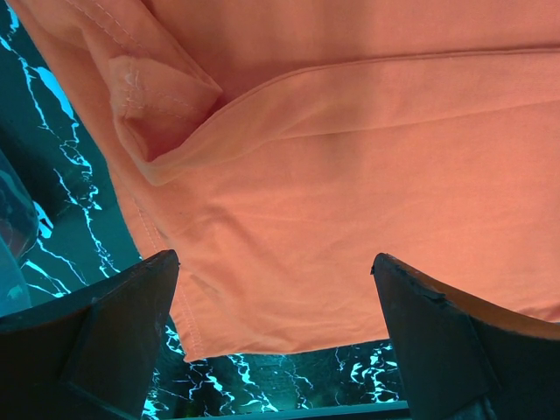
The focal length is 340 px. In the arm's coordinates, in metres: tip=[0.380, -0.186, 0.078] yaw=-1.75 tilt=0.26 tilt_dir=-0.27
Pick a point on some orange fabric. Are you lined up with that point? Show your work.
Orange fabric: at (284, 140)
Going straight down, the gripper lands at: (275, 184)
Error right in the image ≈ 0.005 m
Error up in the image ≈ 0.028 m
Image right, in the arm's axes = (cos(yaw), sin(yaw)) = (cos(-1.75), sin(-1.75)) = (-0.178, -0.984)
Image up, in the arm's axes = (-sin(yaw), cos(yaw)) = (0.984, -0.178)
Move = error right × image right + error up × image up = 0.005 × (-0.178, -0.984) + 0.028 × (0.984, -0.178) = (0.027, -0.010) m
New position = tip + move = (0.380, -0.186) + (0.027, -0.010) = (0.407, -0.196) m
Length of the move = √(0.027² + (-0.010)²) = 0.029 m
Lined up (within 0.02 m)? 0.029 ≥ 0.02, so no
